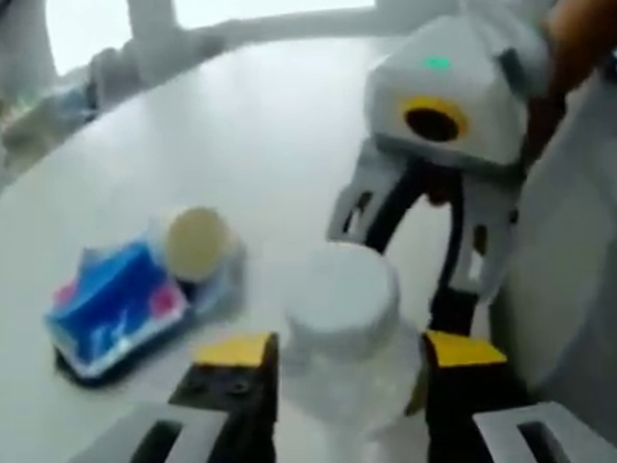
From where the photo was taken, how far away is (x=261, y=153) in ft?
1.802

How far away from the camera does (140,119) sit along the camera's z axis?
846 mm

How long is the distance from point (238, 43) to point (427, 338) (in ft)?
9.279

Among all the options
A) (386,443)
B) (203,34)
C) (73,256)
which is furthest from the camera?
(203,34)

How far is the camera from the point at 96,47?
106.14 inches

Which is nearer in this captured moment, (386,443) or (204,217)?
(386,443)

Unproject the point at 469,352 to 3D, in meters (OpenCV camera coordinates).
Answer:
(0.050, 0.040, 0.090)

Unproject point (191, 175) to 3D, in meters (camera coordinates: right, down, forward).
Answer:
(-0.201, -0.090, 0.520)

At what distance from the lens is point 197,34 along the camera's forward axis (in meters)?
2.377

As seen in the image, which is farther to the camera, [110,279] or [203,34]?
[203,34]

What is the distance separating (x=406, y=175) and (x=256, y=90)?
2.721 feet

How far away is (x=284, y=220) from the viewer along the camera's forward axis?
15.67 inches

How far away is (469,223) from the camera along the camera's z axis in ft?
0.467

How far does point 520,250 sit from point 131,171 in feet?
2.118

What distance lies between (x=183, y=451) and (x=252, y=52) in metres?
1.802

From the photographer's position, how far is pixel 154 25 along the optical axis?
2354 mm

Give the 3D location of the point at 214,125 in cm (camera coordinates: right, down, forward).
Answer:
(-22.0, -23.6, 69.1)

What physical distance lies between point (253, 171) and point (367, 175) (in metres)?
0.358

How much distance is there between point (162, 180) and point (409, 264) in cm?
43.0

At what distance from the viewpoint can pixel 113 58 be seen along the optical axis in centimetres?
188.0

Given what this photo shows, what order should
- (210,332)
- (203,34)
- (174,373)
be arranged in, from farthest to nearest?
(203,34) → (210,332) → (174,373)

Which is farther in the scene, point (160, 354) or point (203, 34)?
point (203, 34)

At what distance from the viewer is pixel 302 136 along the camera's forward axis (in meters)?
0.582
